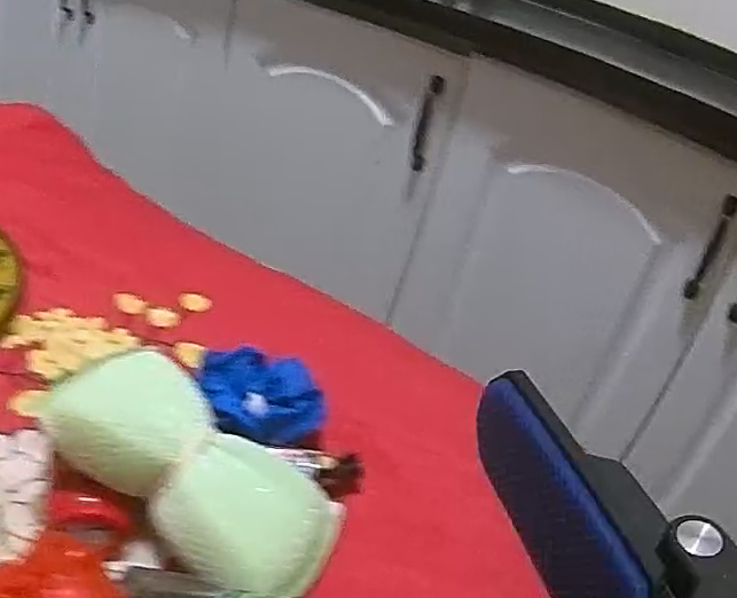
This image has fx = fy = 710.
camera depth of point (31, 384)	33.2 cm
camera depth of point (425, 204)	93.2 cm
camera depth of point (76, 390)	26.7 cm
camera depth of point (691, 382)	80.3 cm
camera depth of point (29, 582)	18.2 cm
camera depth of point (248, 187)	109.6 cm
